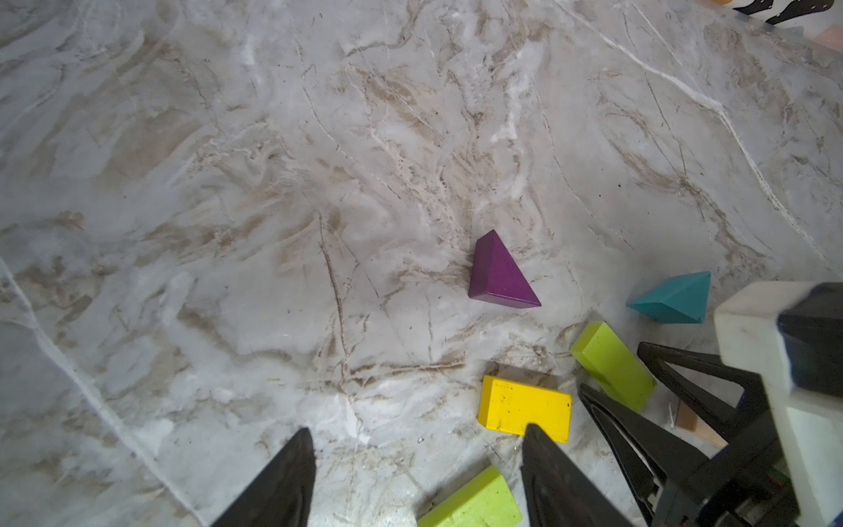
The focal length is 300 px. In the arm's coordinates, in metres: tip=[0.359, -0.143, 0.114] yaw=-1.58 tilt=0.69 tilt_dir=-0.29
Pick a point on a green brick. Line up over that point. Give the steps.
Green brick: pixel (604, 355)
Where the gripper would land: (382, 386)
Gap right in the image ≈ 0.158 m
Gap up in the image ≈ 0.017 m
Image right, in the arm's axes = (cos(yaw), sin(yaw)) = (cos(-1.58), sin(-1.58)) = (-0.009, -1.000)
Image up, in the arm's axes = (-sin(yaw), cos(yaw)) = (1.000, -0.009)
Move = gap right × image right + gap up × image up = 0.158 × (-0.009, -1.000) + 0.017 × (1.000, -0.009) = (0.016, -0.158) m
New position = tip + move = (0.359, -0.143) + (0.016, -0.158) = (0.375, -0.301) m
Distance to move = √(0.016² + (-0.158)²) = 0.159 m
Already lined up (within 0.02 m)? 0.159 ≥ 0.02, so no
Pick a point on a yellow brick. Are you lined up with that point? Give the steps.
Yellow brick: pixel (516, 405)
Where the gripper would land: (382, 386)
Gap right in the image ≈ 0.087 m
Gap up in the image ≈ -0.011 m
Image right, in the arm's axes = (cos(yaw), sin(yaw)) = (cos(-1.58), sin(-1.58)) = (-0.009, -1.000)
Image up, in the arm's axes = (-sin(yaw), cos(yaw)) = (1.000, -0.009)
Move = gap right × image right + gap up × image up = 0.087 × (-0.009, -1.000) + (-0.011) × (1.000, -0.009) = (-0.012, -0.087) m
New position = tip + move = (0.359, -0.143) + (-0.012, -0.087) = (0.347, -0.230) m
Distance to move = √((-0.012)² + (-0.087)²) = 0.088 m
Lined up (within 0.02 m)? 0.088 ≥ 0.02, so no
